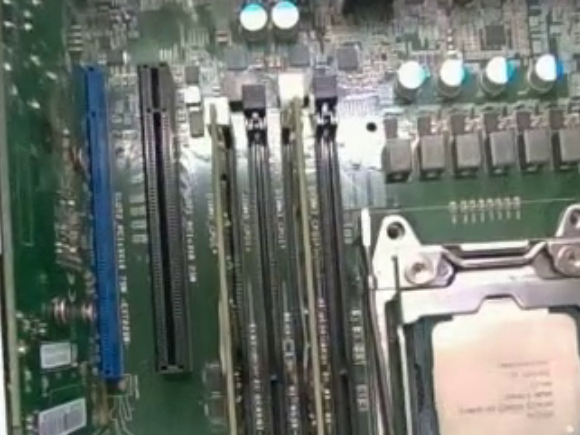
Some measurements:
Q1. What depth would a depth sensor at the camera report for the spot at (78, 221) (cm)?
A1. 18.9

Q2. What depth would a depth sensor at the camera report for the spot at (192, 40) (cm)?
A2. 22.4

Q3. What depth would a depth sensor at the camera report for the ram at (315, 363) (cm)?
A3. 20.6

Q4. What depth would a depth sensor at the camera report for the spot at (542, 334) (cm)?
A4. 20.3

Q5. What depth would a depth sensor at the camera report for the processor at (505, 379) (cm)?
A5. 20.0

